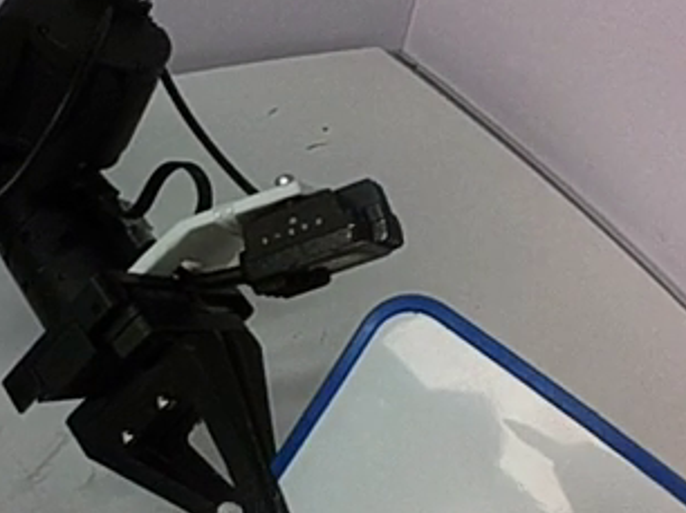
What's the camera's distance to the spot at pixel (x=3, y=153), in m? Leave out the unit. 0.279
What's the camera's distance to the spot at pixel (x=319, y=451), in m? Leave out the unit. 0.255
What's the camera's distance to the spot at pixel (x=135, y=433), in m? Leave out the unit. 0.263
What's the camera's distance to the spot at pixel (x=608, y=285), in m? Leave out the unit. 0.610
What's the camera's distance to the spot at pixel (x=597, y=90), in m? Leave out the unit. 0.693
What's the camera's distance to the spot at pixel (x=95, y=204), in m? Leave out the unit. 0.295
